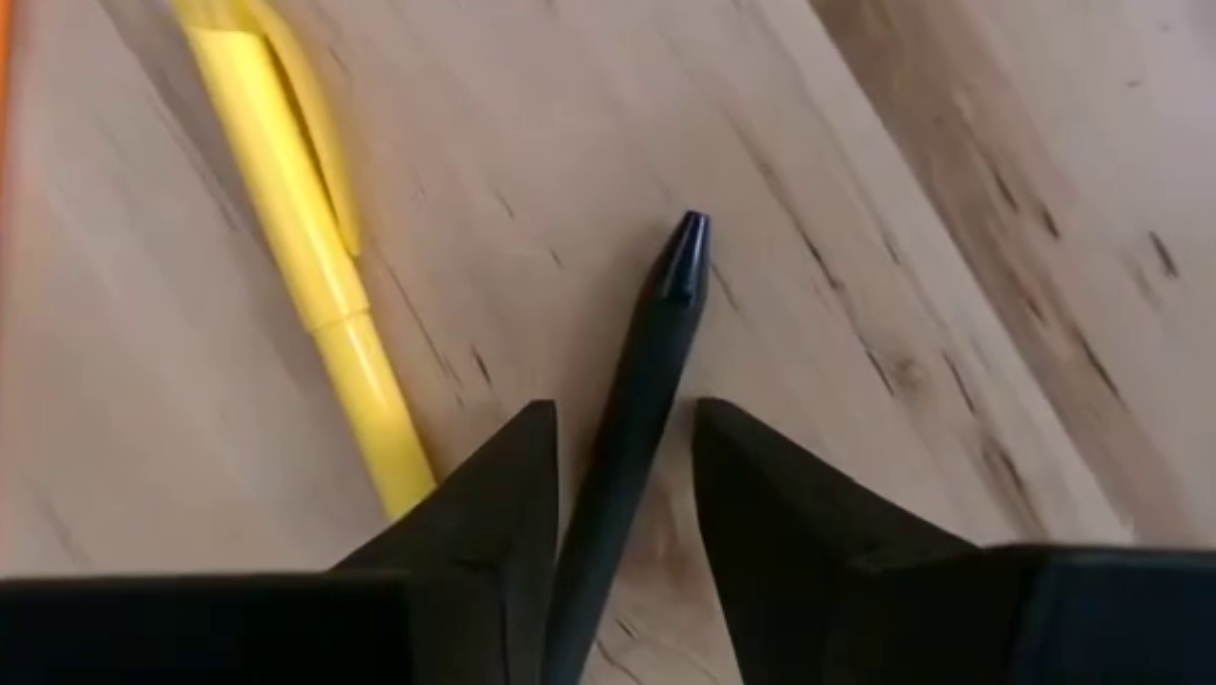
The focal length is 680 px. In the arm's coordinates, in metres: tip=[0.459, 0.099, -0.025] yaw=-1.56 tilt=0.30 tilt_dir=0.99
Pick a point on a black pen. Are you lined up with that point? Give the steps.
Black pen: at (635, 402)
Where the gripper would land: (623, 424)
Offset right in the picture ≈ 0.005 m
Offset up in the picture ≈ 0.013 m
Picture right, in the arm's axes = (cos(yaw), sin(yaw)) = (cos(-1.56), sin(-1.56)) = (0.011, -1.000)
Picture up, in the arm's axes = (-sin(yaw), cos(yaw)) = (1.000, 0.011)
Move = offset right * picture right + offset up * picture up = 0.005 * (0.011, -1.000) + 0.013 * (1.000, 0.011) = (0.013, -0.005) m
Target = tip + move = (0.459, 0.099) + (0.013, -0.005) = (0.472, 0.094) m
Length of the move = sqrt(0.013^2 + (-0.005)^2) = 0.014 m
Lined up (within 0.02 m)? 0.014 < 0.02, so yes
